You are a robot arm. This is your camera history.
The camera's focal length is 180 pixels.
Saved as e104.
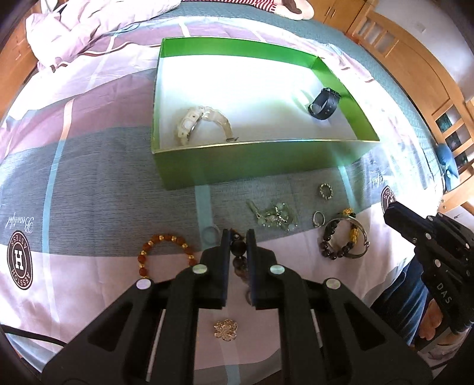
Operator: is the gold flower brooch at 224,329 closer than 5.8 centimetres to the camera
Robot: no
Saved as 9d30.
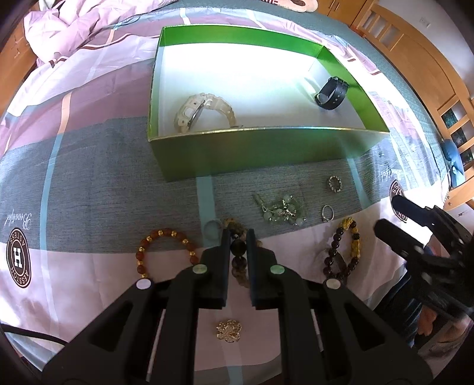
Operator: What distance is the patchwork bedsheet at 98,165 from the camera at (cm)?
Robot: 15.5 centimetres
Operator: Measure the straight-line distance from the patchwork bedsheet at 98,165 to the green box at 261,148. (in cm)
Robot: 17.1 centimetres
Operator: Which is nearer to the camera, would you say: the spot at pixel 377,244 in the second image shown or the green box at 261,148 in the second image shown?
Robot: the green box at 261,148 in the second image shown
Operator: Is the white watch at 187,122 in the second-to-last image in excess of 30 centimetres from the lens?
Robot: no
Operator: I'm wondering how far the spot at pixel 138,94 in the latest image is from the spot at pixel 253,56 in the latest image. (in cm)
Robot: 18.9 centimetres
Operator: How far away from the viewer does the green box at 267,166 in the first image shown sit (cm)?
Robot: 18.2 centimetres
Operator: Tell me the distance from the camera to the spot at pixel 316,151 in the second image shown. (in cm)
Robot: 18.1 centimetres
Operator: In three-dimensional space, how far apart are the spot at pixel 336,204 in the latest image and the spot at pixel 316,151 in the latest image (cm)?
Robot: 7.2 centimetres
